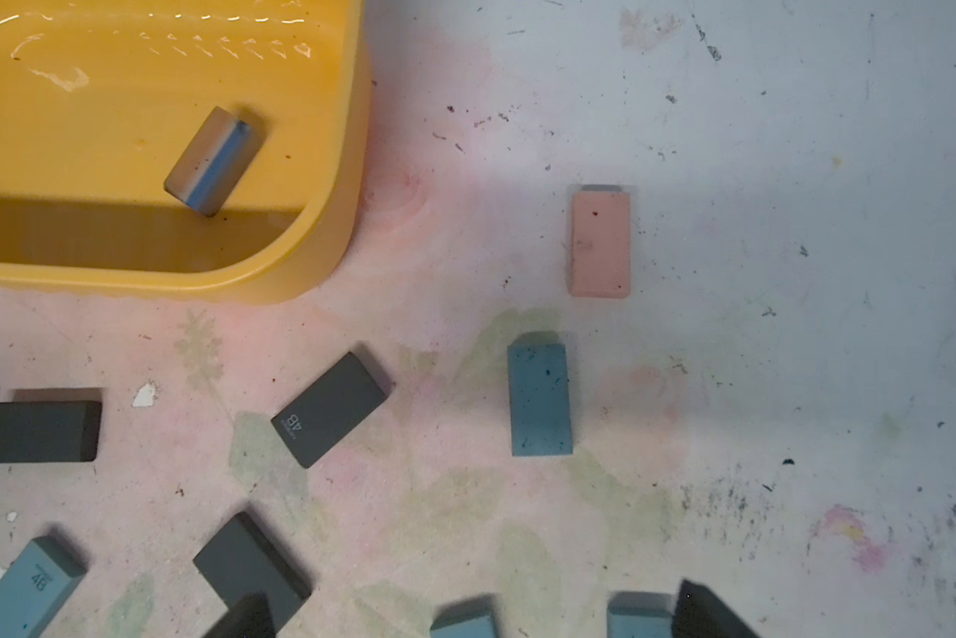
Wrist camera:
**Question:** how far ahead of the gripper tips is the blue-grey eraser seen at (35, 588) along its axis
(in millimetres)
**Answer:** Approximately 77 mm.

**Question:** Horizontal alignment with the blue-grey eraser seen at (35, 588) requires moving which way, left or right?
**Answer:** Pretty sure it's left.

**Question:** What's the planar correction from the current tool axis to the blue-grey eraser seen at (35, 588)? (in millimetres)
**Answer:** Go 178 mm to the left and 99 mm down.

